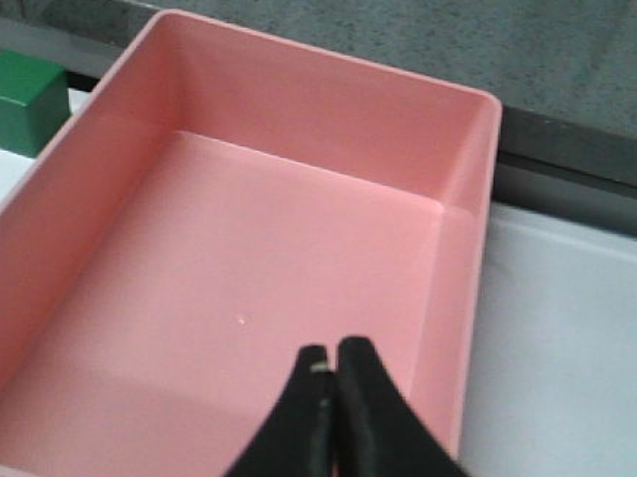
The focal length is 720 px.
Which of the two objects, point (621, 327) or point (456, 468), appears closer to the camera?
point (456, 468)

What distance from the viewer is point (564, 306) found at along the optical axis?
0.50 meters

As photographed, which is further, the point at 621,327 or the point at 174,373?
the point at 621,327

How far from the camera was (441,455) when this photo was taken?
0.08 meters

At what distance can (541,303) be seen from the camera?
0.50 metres

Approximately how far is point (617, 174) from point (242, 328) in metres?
0.28

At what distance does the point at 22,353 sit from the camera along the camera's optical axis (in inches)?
16.10

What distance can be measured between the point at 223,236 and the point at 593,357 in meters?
0.26

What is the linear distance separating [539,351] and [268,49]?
267mm

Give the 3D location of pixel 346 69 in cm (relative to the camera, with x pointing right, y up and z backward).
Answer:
(1.9, 11.3, -47.6)

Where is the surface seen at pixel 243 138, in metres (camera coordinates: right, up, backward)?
(-0.056, 0.076, -0.540)

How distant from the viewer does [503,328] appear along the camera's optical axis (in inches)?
18.86

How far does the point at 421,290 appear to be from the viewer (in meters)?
0.48

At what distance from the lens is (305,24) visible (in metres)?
0.51

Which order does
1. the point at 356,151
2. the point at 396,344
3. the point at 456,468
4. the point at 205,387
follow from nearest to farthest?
the point at 456,468
the point at 205,387
the point at 396,344
the point at 356,151

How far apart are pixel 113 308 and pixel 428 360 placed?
189mm

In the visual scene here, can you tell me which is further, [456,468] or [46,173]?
[46,173]

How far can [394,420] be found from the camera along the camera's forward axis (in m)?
0.09

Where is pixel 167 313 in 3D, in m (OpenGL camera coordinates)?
(-0.091, -0.045, -0.441)

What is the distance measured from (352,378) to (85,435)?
32.3 centimetres

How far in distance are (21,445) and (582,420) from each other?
0.32 m

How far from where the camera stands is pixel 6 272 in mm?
369

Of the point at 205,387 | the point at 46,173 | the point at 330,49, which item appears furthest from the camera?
the point at 330,49
